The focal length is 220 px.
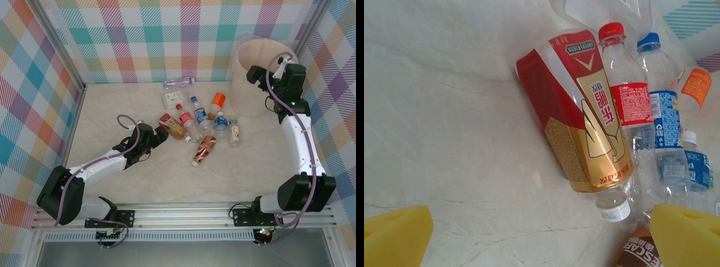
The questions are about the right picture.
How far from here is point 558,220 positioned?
0.728 feet

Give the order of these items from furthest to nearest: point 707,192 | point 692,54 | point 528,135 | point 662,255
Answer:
point 692,54 > point 707,192 > point 528,135 > point 662,255

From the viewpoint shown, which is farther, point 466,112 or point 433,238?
point 466,112

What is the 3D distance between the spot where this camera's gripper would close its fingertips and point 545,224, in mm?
131

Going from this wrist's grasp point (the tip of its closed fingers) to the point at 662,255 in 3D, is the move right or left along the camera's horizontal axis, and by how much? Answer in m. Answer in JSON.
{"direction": "right", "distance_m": 0.048}

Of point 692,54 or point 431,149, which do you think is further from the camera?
point 692,54

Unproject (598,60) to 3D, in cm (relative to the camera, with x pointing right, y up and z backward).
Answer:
(5.2, 6.4, -18.9)

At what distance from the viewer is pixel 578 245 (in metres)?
0.23

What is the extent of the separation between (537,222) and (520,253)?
30 millimetres

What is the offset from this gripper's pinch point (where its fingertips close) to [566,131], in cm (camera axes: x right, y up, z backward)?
(2.3, 3.7, -9.3)

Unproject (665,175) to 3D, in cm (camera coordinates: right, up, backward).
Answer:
(16.3, -5.3, -27.8)

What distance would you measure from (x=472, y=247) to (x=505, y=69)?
0.16m

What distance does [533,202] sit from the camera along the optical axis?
8.20 inches

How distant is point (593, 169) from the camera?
0.19 metres

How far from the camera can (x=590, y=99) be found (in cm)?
17.6

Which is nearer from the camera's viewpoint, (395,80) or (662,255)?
(662,255)

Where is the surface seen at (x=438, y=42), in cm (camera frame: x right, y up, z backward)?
(-8.2, 7.4, -17.5)

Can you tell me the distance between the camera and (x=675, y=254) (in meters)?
0.08

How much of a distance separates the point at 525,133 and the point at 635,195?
6.51 inches

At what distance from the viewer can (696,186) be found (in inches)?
12.14

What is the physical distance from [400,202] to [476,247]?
6.7cm

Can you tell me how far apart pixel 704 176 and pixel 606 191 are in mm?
189

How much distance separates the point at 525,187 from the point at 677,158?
0.665ft

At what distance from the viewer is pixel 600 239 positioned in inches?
10.01

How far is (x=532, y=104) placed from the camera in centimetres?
20.0

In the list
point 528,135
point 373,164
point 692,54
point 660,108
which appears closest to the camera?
point 373,164

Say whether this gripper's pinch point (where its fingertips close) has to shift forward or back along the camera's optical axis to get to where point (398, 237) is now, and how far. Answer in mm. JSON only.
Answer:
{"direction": "back", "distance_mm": 21}
